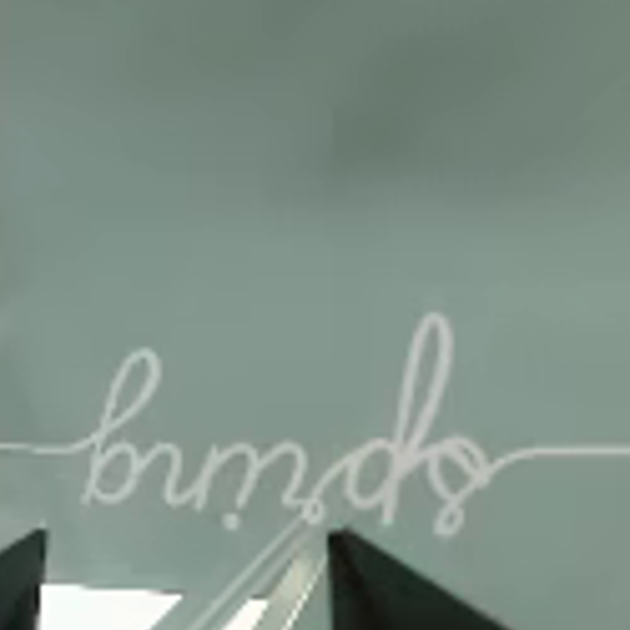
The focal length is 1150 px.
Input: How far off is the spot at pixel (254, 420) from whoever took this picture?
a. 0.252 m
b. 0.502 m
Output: a.
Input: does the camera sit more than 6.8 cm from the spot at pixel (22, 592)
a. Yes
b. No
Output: a.
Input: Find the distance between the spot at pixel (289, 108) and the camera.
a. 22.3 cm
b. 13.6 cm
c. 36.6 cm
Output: a.
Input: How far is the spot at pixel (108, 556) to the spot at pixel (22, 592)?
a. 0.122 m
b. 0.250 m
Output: a.
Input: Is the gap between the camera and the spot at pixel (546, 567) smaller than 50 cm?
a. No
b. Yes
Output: b.
